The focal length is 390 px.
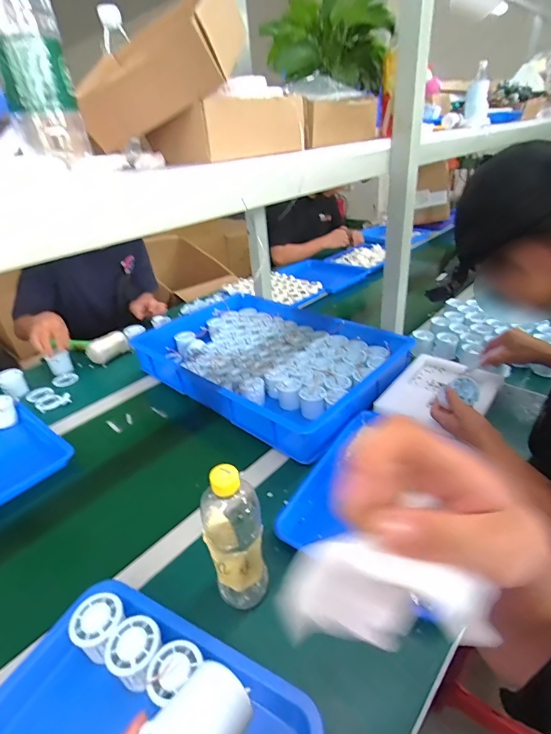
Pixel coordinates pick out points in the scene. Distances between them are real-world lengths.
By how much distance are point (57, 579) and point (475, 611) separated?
1.226m

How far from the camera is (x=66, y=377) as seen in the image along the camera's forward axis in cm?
103.5

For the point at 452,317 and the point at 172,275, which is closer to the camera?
the point at 452,317

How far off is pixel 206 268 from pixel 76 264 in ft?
2.565

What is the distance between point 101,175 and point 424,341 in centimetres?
82.2

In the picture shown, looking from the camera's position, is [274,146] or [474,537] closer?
[474,537]

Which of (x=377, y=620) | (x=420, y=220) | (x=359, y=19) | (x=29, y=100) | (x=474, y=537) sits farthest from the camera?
(x=420, y=220)

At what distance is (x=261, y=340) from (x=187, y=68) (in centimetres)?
65.3

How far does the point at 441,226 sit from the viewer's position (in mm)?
1908

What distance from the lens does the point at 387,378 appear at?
2.827 ft

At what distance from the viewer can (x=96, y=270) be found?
4.368ft

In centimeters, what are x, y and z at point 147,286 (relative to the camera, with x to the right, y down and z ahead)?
(-50.4, -31.7, 152.3)

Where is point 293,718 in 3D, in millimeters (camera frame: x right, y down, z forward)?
(19, 364, 403)

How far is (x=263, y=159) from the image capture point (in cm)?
55.2

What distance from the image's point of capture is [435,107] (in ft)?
3.241

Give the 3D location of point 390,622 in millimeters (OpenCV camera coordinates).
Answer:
(62, 138, 210)

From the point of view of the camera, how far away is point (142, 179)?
589 mm

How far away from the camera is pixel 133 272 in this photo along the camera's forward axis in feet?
4.774

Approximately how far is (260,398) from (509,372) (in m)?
0.583

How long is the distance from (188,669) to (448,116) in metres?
1.243

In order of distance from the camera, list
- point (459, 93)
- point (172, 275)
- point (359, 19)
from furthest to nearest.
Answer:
point (172, 275) > point (459, 93) > point (359, 19)

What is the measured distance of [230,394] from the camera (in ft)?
2.525

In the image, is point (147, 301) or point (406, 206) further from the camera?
point (147, 301)
